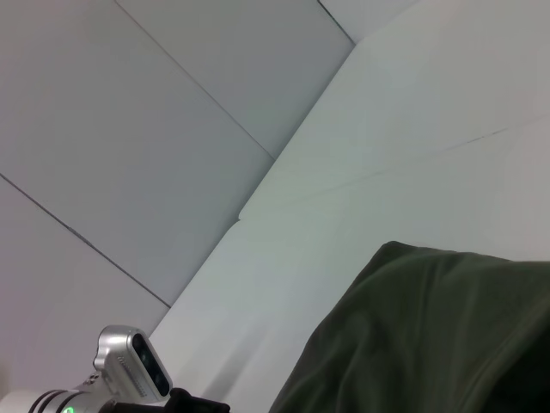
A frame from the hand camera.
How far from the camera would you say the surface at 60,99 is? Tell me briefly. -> About 36 inches from the camera.
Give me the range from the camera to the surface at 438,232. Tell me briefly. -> 19 inches.
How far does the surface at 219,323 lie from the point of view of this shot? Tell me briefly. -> Depth: 29 inches.
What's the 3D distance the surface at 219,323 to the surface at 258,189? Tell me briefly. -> ~15 inches
